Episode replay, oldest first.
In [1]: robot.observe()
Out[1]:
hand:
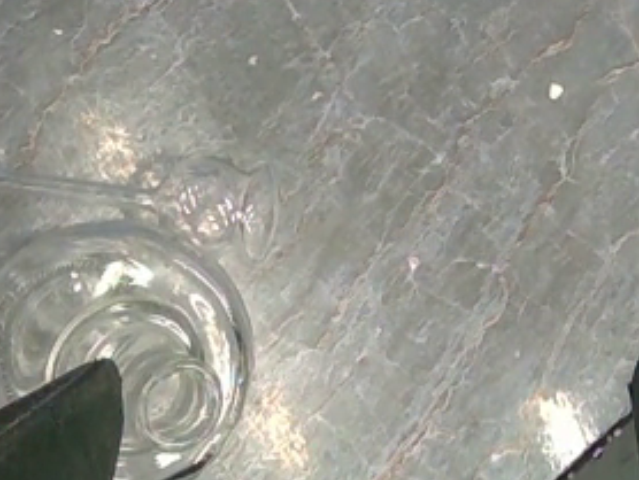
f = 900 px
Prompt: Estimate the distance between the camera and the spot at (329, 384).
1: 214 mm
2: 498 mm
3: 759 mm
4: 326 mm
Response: 4

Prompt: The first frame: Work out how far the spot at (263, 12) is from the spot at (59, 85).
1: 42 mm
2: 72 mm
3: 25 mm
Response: 2

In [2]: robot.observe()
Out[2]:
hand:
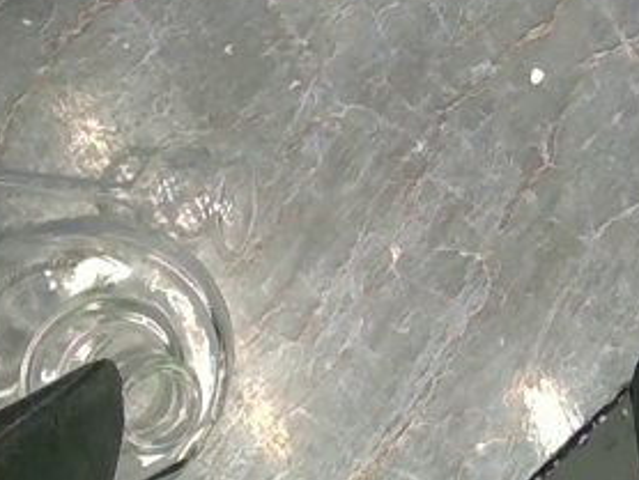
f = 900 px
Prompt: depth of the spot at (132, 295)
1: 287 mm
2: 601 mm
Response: 1

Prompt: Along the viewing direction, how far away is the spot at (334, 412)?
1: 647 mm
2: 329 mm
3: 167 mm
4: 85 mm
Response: 2

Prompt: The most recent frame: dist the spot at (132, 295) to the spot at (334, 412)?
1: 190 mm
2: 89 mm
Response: 2

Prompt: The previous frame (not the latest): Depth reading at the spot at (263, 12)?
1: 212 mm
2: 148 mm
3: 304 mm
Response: 3

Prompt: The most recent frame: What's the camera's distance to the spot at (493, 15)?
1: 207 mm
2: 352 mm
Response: 2

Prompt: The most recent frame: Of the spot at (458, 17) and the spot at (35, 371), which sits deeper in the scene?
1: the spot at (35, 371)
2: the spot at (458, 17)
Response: 2

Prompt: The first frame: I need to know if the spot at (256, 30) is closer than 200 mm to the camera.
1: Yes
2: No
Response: 2

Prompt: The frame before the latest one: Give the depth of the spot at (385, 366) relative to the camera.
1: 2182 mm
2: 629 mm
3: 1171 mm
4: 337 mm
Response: 4

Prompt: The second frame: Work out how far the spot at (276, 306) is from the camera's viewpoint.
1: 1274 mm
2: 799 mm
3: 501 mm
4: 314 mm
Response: 4

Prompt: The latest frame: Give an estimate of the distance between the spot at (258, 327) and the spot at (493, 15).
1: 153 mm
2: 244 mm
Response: 1

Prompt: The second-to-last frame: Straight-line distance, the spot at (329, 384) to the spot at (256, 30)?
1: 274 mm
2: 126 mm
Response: 2

